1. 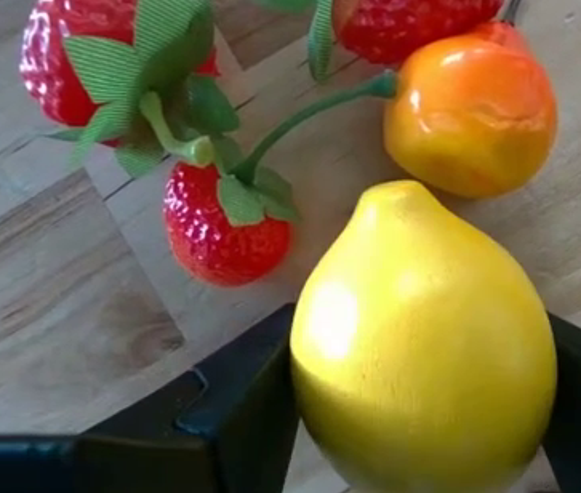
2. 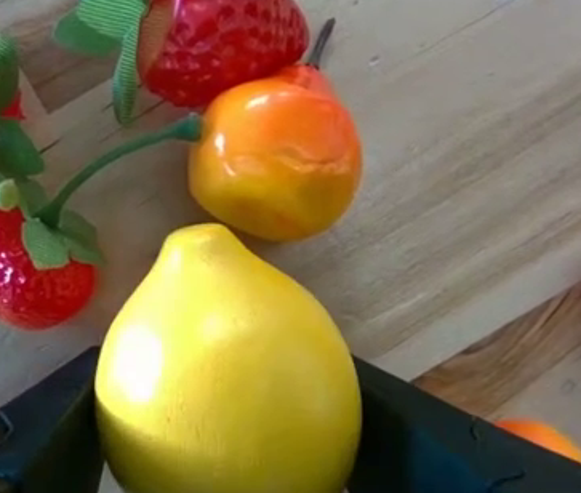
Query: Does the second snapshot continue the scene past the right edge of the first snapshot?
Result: yes
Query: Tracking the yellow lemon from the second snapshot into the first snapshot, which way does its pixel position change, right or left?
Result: right
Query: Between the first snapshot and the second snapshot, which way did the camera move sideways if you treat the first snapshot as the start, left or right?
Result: right
